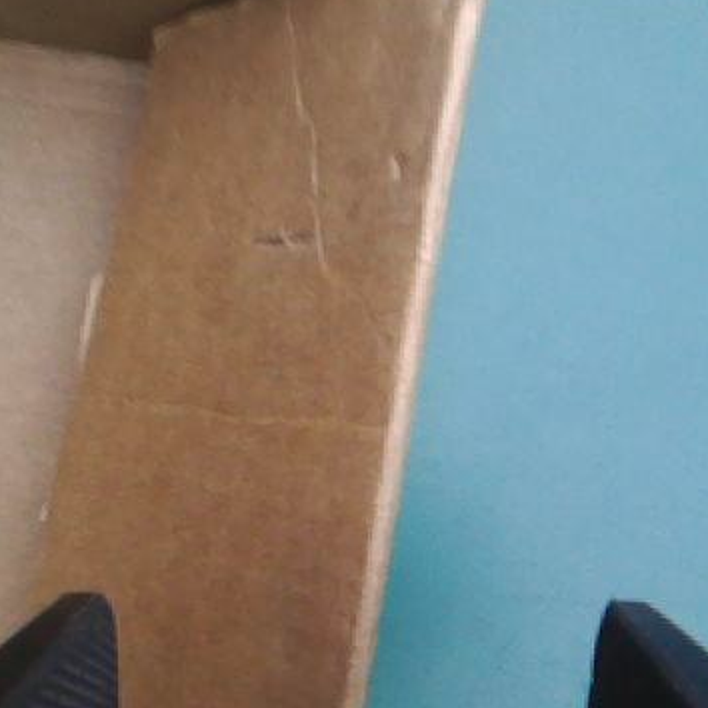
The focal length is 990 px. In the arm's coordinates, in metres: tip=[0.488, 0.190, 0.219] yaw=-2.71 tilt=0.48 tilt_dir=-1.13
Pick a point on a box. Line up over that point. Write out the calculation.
Box: pixel (69, 315)
Going straight down, the gripper lands at: (352, 645)
Error right in the image ≈ -0.071 m
Error up in the image ≈ 0.068 m
Image right, in the arm's axes = (cos(yaw), sin(yaw)) = (cos(-2.71), sin(-2.71)) = (-0.908, -0.418)
Image up, in the arm's axes = (-sin(yaw), cos(yaw)) = (0.418, -0.908)
Move = error right × image right + error up × image up = -0.071 × (-0.908, -0.418) + 0.068 × (0.418, -0.908) = (0.093, -0.032) m
New position = tip + move = (0.488, 0.190) + (0.093, -0.032) = (0.581, 0.158) m
Distance to move = √(0.093² + (-0.032)²) = 0.098 m
Lined up before the move (within 0.02 m)? 0.098 ≥ 0.02, so no
